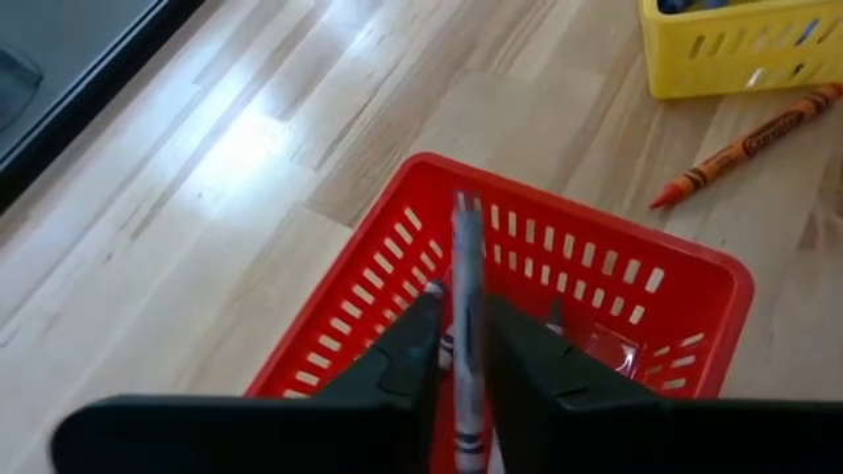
**Question:** To keep away from the yellow basket at pixel (x=759, y=45), should the gripper head left or head right?
A) right
B) left
**Answer:** B

**Question:** In the wrist camera's frame, what's the left/right, up/down and forward/back translation from the orange-red crayon at pixel (x=818, y=100) to the yellow basket at pixel (x=759, y=45)?
A) 3.6 cm to the right, 1.7 cm up, 1.4 cm back
B) 3.6 cm to the left, 1.7 cm up, 1.4 cm back
**Answer:** B

